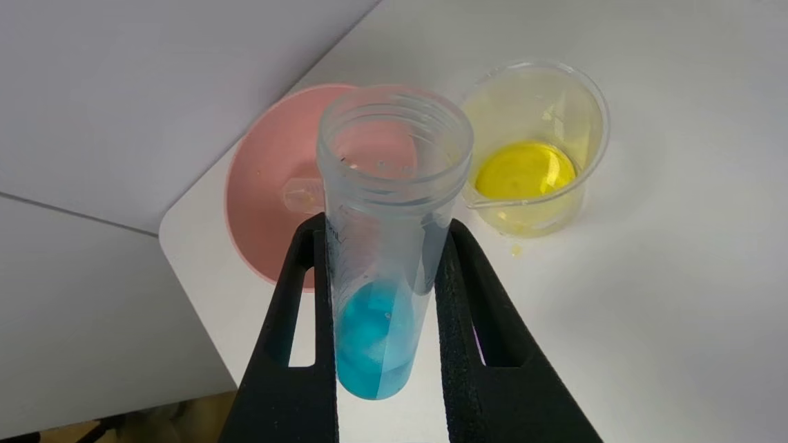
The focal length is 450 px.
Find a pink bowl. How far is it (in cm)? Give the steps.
Position in the image: (273, 157)
Edge pixels: (245, 260), (305, 88)
Size in pixels = √((305 − 245)² + (260 − 88)²) = 182 px
True size ≈ 13.3 cm
Distance = focal length × true size / size in pixels = 450 × 13.3 / 182 = 32.9 cm
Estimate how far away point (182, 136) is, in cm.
38.9
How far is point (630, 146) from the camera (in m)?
0.31
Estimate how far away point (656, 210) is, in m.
0.30
